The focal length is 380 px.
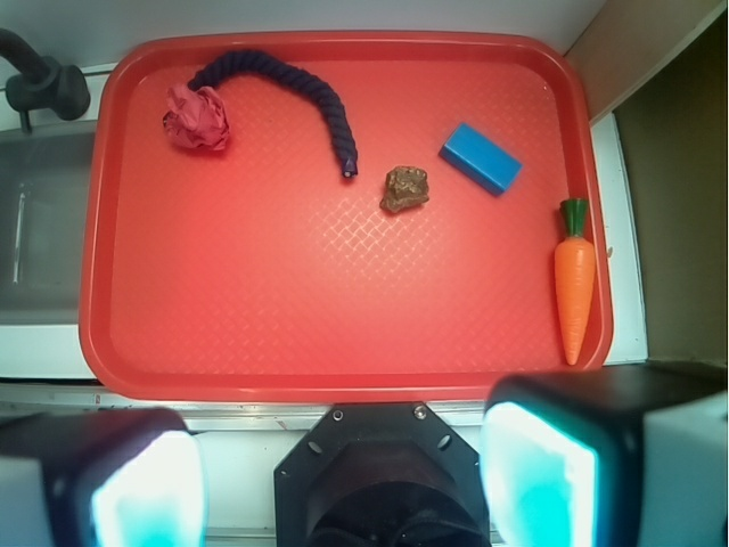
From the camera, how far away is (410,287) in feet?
0.963

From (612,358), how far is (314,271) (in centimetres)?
25.2

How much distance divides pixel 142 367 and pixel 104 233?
0.112 metres

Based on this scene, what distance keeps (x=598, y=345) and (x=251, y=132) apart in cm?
32.1

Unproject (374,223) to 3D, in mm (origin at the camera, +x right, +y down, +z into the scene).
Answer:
(22, -44, 299)

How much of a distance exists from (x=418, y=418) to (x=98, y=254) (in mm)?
275

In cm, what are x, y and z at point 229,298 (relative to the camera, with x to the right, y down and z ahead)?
(-9.1, 1.5, 29.3)

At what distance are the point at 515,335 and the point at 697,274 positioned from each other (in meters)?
0.138

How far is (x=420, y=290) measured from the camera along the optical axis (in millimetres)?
293

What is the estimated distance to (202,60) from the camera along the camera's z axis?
0.312m

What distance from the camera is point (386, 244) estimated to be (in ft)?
0.974

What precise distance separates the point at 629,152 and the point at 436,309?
21.8cm

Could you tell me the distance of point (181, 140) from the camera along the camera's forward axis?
290 mm

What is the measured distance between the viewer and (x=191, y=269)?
0.968ft

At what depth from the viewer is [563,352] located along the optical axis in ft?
0.942

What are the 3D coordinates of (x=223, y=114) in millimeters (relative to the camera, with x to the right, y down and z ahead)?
(-94, -126, 283)

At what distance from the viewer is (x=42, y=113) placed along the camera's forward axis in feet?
1.029

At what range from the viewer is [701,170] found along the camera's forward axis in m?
0.238
